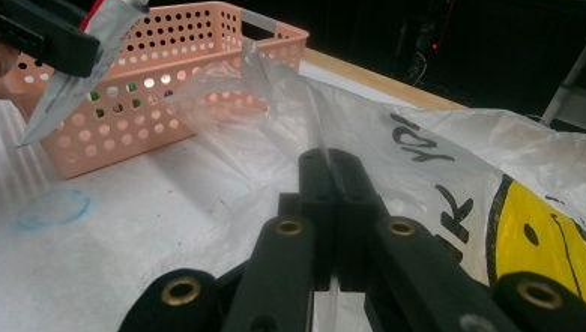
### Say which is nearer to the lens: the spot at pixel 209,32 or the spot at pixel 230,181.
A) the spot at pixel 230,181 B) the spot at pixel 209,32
A

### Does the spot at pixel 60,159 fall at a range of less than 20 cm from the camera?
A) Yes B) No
B

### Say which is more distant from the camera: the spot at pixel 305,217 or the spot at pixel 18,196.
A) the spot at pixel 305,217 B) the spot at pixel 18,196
B

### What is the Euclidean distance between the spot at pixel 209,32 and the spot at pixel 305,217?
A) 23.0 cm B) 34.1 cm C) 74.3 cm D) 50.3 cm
D

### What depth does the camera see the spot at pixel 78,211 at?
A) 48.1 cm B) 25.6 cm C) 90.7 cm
B

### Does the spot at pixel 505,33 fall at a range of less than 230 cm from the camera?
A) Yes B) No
A

